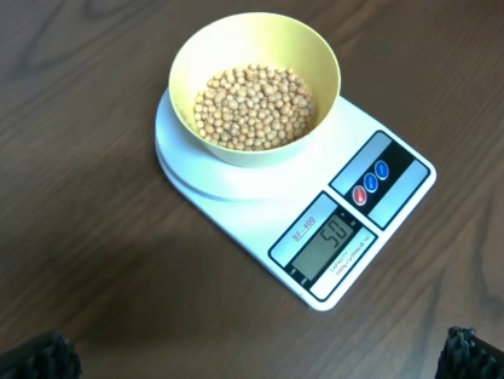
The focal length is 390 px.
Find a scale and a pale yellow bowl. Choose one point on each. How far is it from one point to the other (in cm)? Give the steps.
Scale: at (312, 211), depth: about 30.0 cm
Pale yellow bowl: at (248, 38), depth: about 30.3 cm
Gap across the image: about 14.2 cm
Depth gap = 30.3 - 30.0 = 0.3 cm
Distance = sqrt(gap across the image^2 + depth gap^2) = sqrt(14.2^2 + 0.3^2) = 14.2 cm
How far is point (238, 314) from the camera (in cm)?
29.6
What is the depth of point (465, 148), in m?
0.336
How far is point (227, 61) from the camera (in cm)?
31.1
